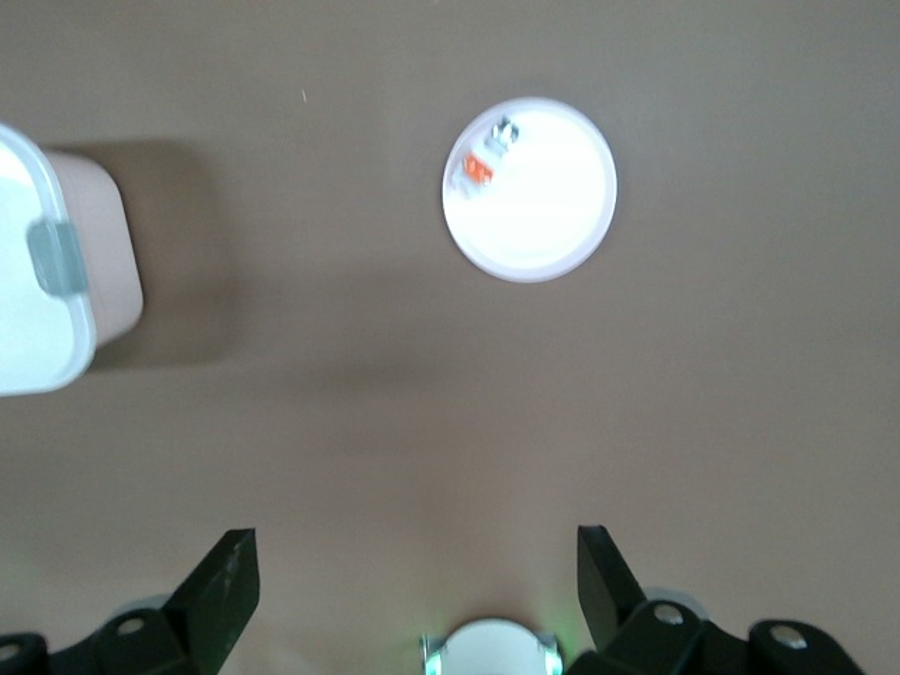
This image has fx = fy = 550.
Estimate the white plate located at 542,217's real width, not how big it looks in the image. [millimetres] Roughly 185 millimeters.
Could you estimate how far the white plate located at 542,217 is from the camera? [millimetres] Roughly 598 millimeters.
